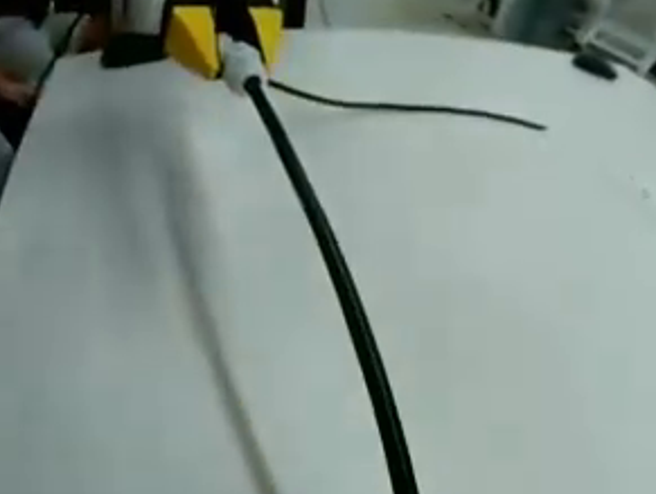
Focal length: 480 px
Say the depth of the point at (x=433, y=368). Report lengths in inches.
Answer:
around 9.5 inches
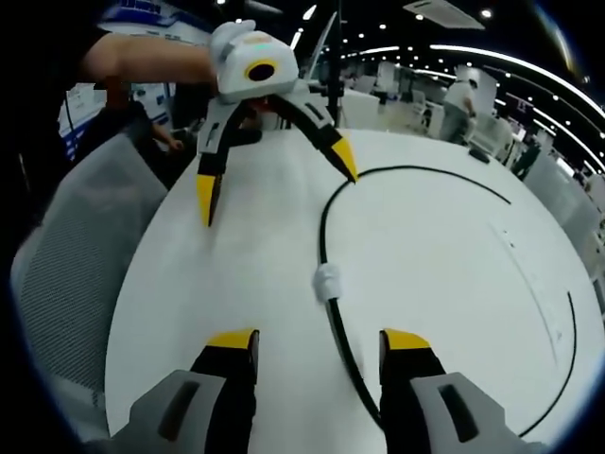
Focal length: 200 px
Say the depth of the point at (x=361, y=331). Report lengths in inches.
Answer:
around 6.0 inches
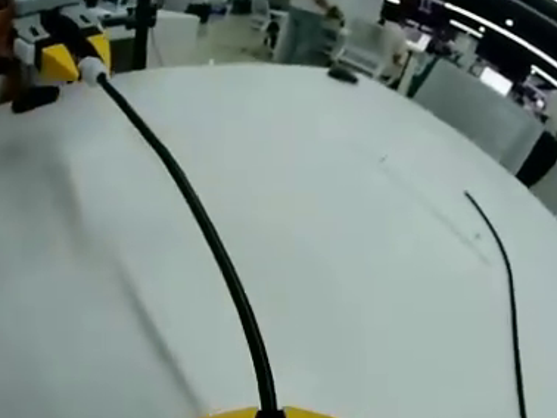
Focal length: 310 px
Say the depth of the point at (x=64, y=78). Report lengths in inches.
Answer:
around 7.4 inches
